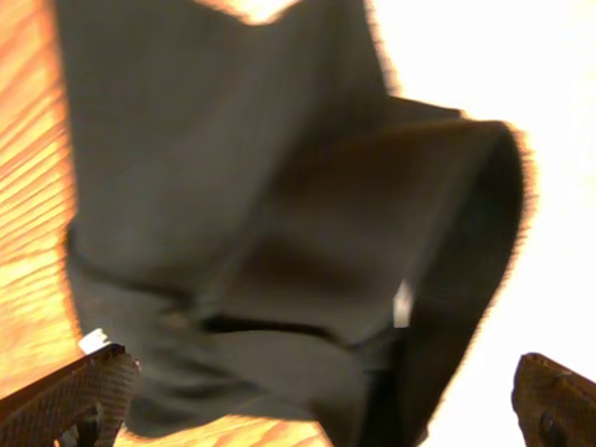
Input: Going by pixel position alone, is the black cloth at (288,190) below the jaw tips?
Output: No.
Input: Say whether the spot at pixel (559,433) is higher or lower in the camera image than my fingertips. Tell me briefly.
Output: The spot at pixel (559,433) is lower in the camera image.
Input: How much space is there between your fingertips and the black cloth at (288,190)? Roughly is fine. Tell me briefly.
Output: Approximately 13 cm.
